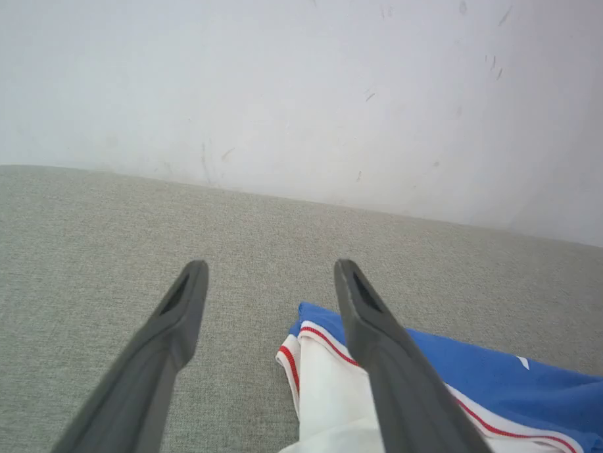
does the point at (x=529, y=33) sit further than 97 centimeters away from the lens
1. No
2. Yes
1.
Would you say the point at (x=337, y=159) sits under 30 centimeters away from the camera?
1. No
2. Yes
1.
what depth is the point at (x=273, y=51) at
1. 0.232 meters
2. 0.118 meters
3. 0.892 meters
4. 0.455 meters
4.
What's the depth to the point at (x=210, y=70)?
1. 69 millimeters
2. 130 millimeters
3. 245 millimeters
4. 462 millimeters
4.
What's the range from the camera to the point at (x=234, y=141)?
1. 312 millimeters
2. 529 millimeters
2.
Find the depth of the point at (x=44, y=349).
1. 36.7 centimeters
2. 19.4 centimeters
2.
